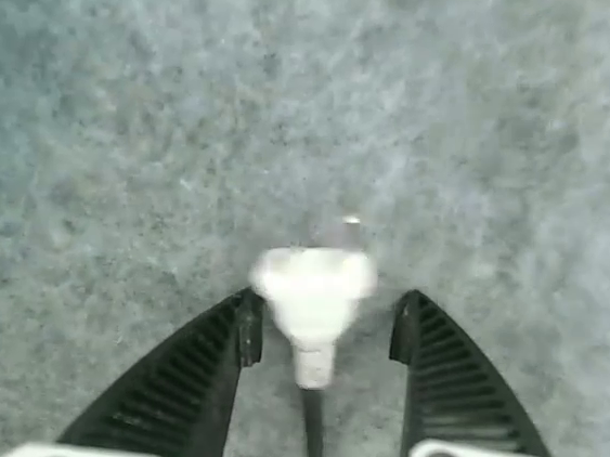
What distance separates the white two-prong plug @ (312,281) from the camera? Use a full sentence. Answer: The distance between the camera and the white two-prong plug @ (312,281) comes out to 10.5cm.
Tell me how far it is between the white two-prong plug @ (312,281) and pixel (569,220). Use a full sentence. Answer: Taking depth into account, the white two-prong plug @ (312,281) and pixel (569,220) are 6.1cm apart.
does pixel (200,221) exceed 6.1cm in distance from the camera Answer: yes
If I'm looking through this camera, how far away is pixel (50,156)? Use a full sentence. Answer: Pixel (50,156) lies at roughly 10.5cm from the camera.
